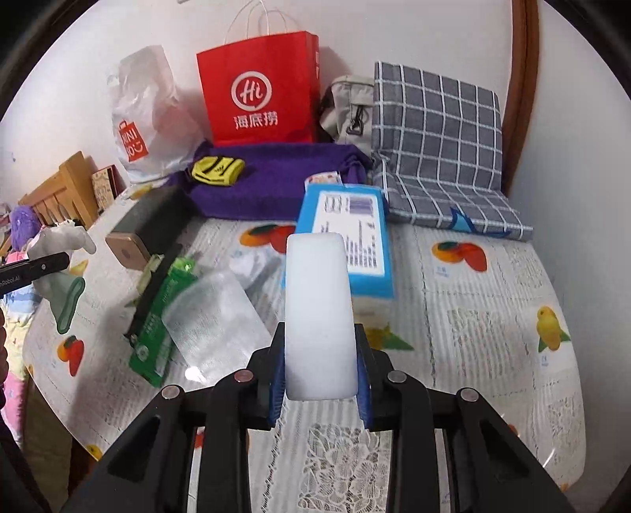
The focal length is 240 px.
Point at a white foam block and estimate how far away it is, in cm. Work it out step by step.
Pixel: (320, 308)
Opposite edges: (284, 318), (353, 315)
Size in pixels = √((353 - 284)² + (318 - 315)²) = 69 px
Actual size ≈ 2.8 cm
Depth = focal length · actual size / size in pixels = 240 · 2.8 / 69 = 9.7 cm
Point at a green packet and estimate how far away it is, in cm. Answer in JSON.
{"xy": [155, 329], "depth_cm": 20.4}
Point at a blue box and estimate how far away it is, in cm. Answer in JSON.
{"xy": [351, 237], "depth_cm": 21.7}
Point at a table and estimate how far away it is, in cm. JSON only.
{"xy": [473, 316], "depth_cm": 22.1}
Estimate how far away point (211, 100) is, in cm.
38.2
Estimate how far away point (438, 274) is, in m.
0.259
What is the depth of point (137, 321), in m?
0.209
